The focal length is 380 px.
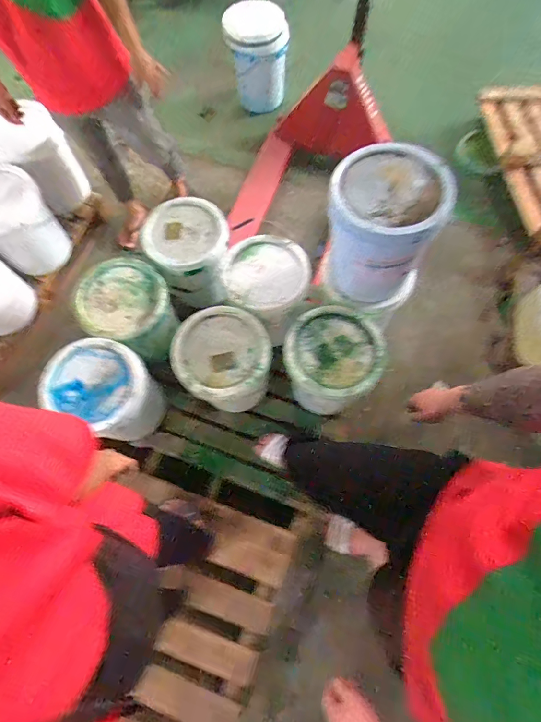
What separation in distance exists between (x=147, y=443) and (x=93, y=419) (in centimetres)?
33.7

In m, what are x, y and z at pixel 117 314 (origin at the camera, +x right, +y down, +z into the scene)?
(-0.529, -0.160, 1.311)

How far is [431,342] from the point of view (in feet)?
6.10

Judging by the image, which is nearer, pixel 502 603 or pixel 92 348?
pixel 502 603

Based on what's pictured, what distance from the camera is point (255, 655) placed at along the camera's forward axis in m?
1.30

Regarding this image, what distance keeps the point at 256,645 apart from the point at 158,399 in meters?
0.94

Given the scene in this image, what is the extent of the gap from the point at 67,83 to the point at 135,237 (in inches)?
27.17

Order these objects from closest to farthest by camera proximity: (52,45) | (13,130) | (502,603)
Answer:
(502,603) < (52,45) < (13,130)

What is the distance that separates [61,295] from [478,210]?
203.4 cm

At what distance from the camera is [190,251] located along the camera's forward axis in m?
1.38

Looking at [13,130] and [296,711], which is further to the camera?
[13,130]

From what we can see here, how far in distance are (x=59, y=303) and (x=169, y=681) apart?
1.59 m

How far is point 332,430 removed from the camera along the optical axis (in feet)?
5.02

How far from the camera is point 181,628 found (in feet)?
4.15

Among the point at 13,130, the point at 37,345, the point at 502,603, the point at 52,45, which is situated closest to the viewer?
the point at 502,603

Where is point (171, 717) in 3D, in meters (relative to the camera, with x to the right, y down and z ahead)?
(-0.311, 1.119, 1.189)

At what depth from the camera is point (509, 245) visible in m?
1.72

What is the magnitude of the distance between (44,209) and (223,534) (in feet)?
4.85

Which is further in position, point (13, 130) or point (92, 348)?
point (13, 130)

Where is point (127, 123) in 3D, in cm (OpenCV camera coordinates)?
(-52.7, -87.8, 140.0)

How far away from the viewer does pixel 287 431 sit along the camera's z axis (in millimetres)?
1523

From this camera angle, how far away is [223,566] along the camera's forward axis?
1.33 metres

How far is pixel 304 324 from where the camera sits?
1.24 metres
